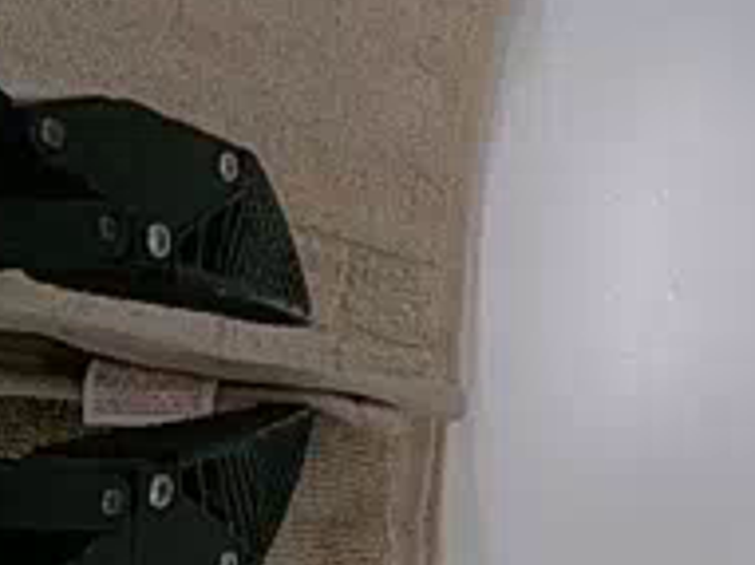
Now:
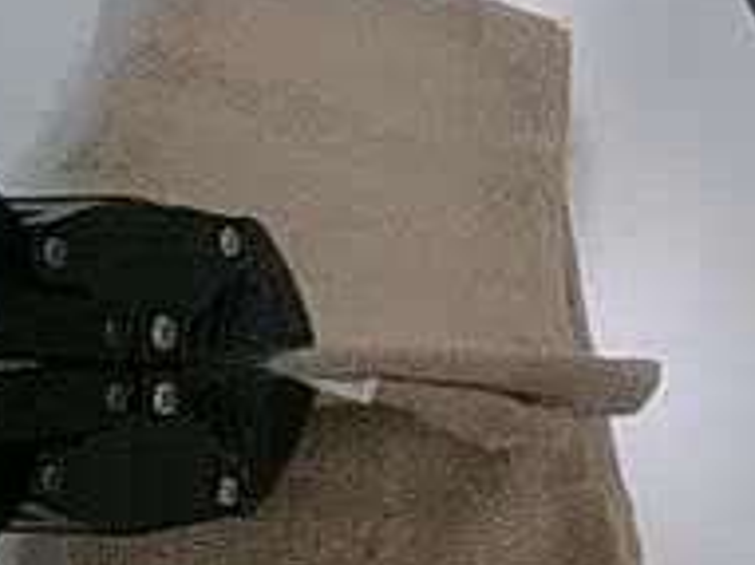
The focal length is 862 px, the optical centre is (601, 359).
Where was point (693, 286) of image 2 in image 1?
[615, 214]
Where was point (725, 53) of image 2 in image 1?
out of view
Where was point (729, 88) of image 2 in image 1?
out of view
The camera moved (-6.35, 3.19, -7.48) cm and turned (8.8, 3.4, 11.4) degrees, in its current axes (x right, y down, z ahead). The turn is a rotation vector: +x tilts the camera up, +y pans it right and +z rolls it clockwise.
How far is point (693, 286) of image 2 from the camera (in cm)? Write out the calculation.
Match in image 1: (615, 214)
Lens distortion: small
With the camera's turn undone = (615, 214) rotated by (-8.8, -3.4, -11.4) degrees = (549, 352)
Shift in x = 549 - 693 = -144 px
Pixels from centre = 549 - 601 = -52 px
Depth = (focal length · move right - pixels from centre · move ahead) / shift = (862 · (-6.35) - (-52) · (-7.48)) / (-144) = (-5473.7 - 388.96) / (-144) = -5862.66 / (-144) = 40.7 cm
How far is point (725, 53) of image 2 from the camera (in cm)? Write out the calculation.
Match in image 1: out of view, so can't triangulate
Depth by eye ≈ 57.3 cm
